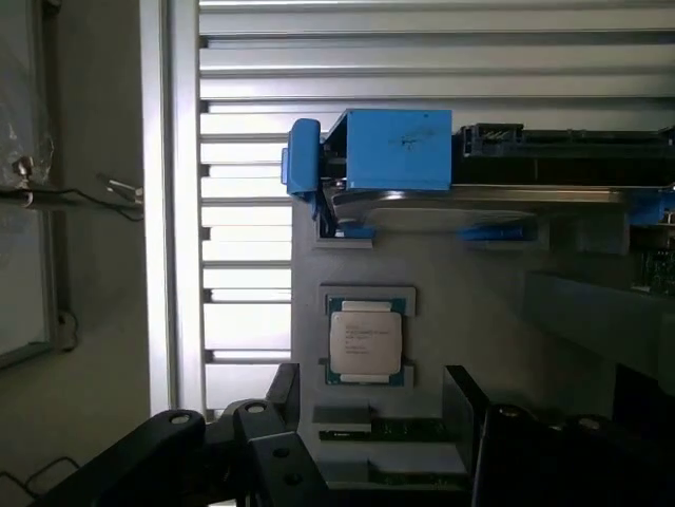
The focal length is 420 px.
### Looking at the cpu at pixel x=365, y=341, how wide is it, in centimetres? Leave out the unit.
4.3

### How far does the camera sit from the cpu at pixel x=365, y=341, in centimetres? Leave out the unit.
24.4

